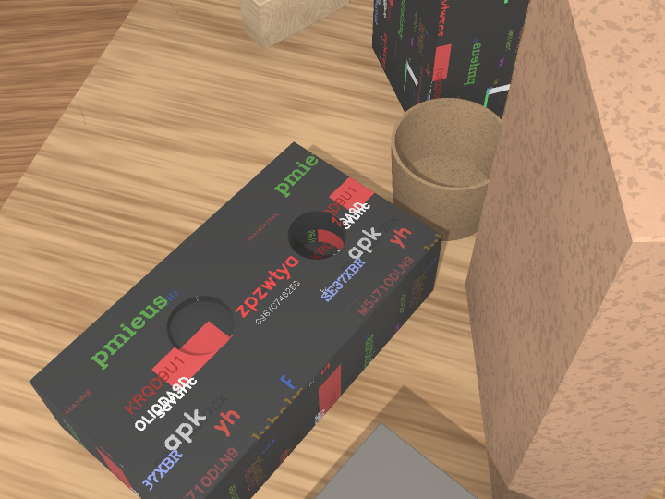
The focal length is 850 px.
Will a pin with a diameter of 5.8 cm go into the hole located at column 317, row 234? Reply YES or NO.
NO
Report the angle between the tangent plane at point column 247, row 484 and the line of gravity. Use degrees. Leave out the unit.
0
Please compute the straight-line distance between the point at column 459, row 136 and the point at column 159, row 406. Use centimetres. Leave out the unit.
21.7
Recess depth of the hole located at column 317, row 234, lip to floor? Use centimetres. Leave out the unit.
2.5
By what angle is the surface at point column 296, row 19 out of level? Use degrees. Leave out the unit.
90
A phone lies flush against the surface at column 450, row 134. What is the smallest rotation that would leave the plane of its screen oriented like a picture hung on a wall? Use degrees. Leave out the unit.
4
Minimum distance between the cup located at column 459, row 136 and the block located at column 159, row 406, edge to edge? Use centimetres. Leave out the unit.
1.9
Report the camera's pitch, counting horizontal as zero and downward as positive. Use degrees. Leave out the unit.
56
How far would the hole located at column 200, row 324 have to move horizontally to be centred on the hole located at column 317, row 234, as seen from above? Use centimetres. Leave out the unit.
6.8
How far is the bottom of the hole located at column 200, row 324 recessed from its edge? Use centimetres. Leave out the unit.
0.5
